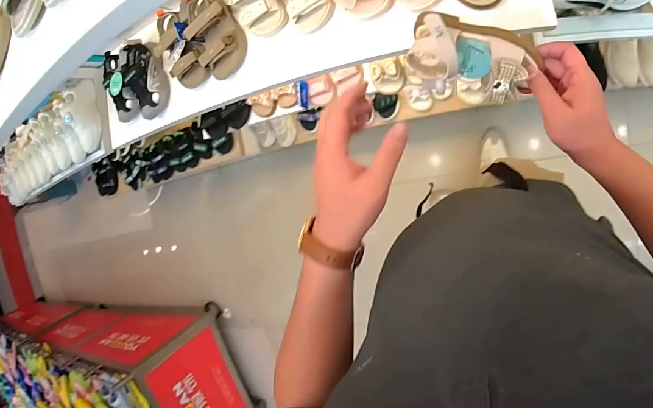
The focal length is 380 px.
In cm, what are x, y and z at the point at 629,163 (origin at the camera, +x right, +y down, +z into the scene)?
(30.5, -4.2, 28.9)

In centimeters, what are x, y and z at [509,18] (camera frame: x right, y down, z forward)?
(26.0, -28.5, 46.3)

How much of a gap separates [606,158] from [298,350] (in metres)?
0.383

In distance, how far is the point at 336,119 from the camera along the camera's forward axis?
0.361 meters

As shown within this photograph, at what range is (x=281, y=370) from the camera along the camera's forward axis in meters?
0.386

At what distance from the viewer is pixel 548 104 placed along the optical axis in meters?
0.323

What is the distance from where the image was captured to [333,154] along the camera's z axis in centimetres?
35.6

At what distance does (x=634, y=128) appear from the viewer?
100.0cm

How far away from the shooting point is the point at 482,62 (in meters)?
0.367

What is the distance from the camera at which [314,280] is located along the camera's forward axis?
1.207 ft

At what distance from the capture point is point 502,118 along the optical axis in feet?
4.384

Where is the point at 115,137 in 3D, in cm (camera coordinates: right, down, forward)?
(-54.1, -15.4, 81.8)

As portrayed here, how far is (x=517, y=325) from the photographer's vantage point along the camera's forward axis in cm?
19.9
